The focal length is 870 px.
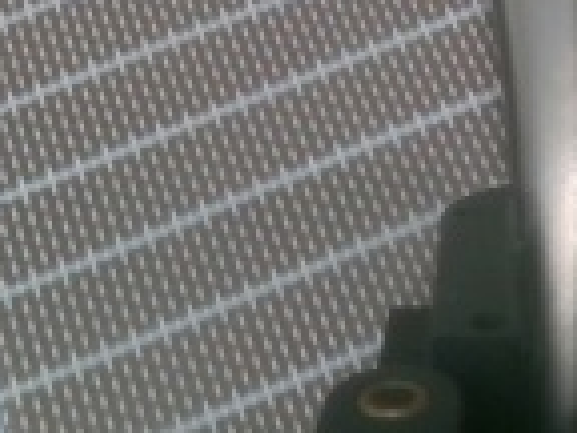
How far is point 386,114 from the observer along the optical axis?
0.119 meters

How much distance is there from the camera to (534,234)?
9.0cm

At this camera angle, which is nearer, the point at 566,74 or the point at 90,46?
the point at 566,74

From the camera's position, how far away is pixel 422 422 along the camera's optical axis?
68mm

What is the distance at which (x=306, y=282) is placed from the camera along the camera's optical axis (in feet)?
0.380

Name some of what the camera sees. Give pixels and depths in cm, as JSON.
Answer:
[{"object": "striped mat", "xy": [234, 150], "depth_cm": 12.2}]

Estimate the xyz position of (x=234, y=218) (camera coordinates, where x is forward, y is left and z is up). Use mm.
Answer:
(120, 6, 0)

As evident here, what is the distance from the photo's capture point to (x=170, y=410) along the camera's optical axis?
11.6 cm

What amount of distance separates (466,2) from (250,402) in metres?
0.061

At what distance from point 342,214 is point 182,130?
0.025 metres

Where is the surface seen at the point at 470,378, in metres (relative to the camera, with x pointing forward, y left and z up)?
(0.075, -0.016, -0.014)

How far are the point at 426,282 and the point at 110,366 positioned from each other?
4.2 centimetres

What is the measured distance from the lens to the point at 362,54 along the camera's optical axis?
121 millimetres

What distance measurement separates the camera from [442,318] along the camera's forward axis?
77mm

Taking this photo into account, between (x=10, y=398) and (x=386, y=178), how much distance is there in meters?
0.056

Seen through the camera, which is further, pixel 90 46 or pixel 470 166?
pixel 90 46

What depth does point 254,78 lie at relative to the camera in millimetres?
124

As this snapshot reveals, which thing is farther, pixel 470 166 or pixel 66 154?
pixel 66 154
